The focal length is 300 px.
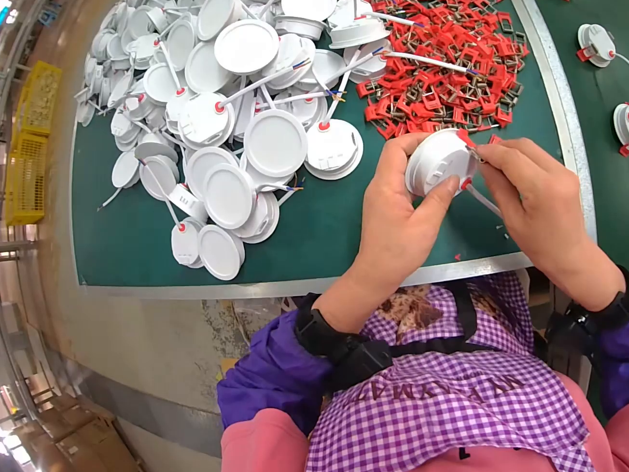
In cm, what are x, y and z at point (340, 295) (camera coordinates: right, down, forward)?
(2.1, 5.0, 24.5)

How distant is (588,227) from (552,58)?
0.24 metres

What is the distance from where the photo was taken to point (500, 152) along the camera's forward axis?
17.9 centimetres

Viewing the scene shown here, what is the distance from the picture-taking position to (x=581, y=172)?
0.816 feet

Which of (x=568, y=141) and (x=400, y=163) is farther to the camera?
(x=568, y=141)

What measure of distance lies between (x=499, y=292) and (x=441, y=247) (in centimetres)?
15.7

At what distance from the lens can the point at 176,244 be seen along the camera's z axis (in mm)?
393

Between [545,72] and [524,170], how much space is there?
0.790ft

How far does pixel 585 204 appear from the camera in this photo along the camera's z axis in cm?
25.1

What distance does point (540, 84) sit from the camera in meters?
0.25

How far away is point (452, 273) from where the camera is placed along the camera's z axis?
310 millimetres

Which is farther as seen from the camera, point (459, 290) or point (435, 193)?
point (459, 290)

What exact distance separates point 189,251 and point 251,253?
0.10 m

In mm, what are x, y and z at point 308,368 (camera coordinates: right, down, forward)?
(-10, 120, 252)

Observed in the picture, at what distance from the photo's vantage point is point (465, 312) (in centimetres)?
30.1

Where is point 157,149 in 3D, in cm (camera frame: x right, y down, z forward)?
(-25.3, -12.6, 40.4)

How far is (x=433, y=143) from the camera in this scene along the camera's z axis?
21.4 centimetres

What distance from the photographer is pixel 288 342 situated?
26.3 centimetres

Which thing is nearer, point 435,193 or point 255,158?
point 435,193

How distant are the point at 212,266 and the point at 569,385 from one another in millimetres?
416

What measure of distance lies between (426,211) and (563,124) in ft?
0.81
